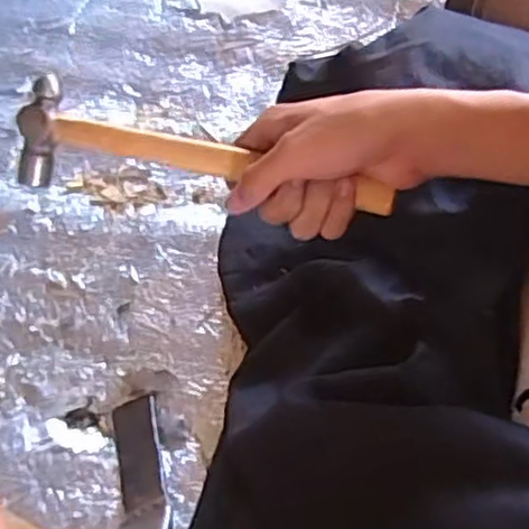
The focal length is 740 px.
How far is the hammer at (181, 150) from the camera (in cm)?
49.3
